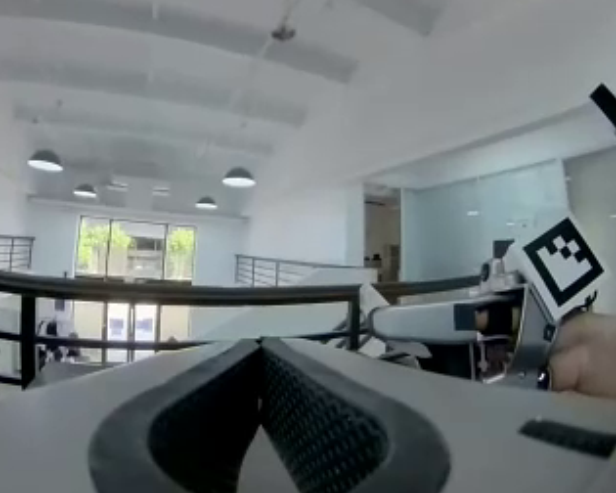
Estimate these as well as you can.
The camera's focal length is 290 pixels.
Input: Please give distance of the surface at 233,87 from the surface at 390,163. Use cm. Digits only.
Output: 288.0
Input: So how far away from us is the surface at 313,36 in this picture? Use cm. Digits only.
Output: 320.1
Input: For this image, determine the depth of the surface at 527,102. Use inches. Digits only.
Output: 84.6
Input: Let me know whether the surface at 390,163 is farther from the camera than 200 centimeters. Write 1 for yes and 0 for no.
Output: 1
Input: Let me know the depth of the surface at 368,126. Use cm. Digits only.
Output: 387.8
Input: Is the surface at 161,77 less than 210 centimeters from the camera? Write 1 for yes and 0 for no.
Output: 0
